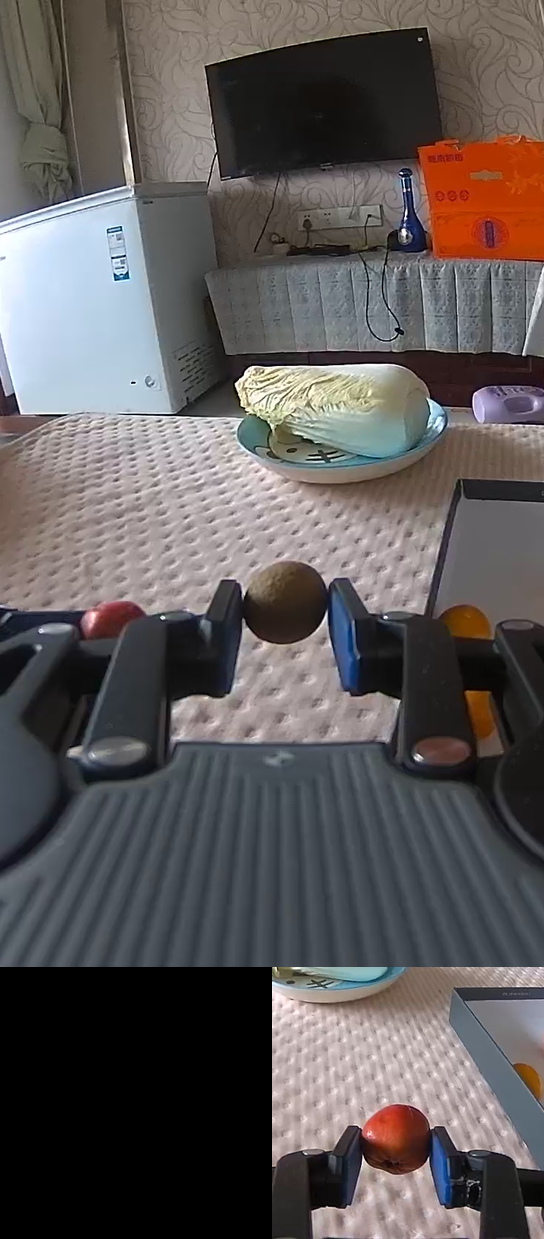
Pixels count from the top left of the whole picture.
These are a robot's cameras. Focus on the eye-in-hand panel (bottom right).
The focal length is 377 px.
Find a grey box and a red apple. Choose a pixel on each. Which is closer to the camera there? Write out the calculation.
Grey box: pixel (498, 1075), depth ≈ 30.6 cm
Red apple: pixel (396, 1144), depth ≈ 13.8 cm
Depths: 13.8 < 30.6
Closer to the camera: red apple
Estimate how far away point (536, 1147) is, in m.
0.25
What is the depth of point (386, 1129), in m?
0.14
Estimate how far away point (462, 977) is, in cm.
52.8
